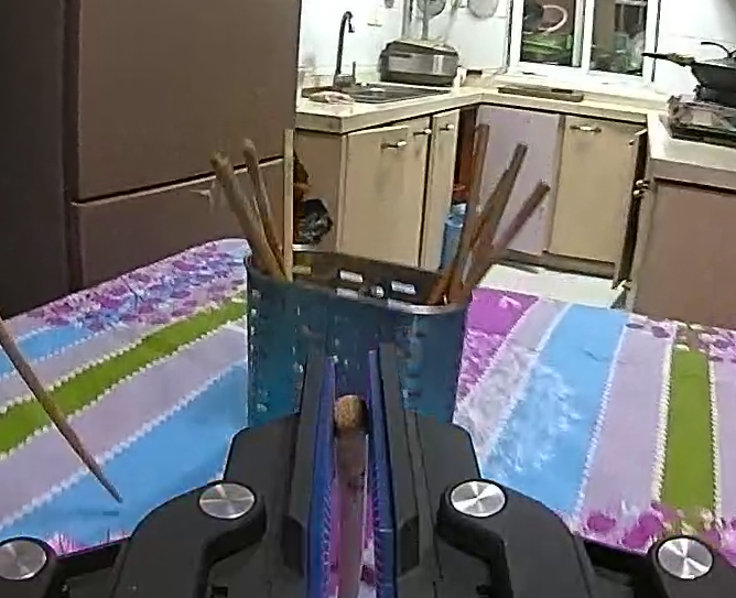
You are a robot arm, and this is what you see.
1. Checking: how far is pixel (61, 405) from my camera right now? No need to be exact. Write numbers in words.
twenty inches
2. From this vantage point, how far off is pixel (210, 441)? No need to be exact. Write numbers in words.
nineteen inches
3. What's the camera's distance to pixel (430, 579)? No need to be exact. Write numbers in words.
three inches
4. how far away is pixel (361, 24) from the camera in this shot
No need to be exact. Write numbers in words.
one hundred thirteen inches
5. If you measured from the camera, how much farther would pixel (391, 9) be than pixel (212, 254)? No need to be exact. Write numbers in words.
eighty-eight inches
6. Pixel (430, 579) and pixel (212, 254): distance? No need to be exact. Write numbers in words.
thirty-three inches
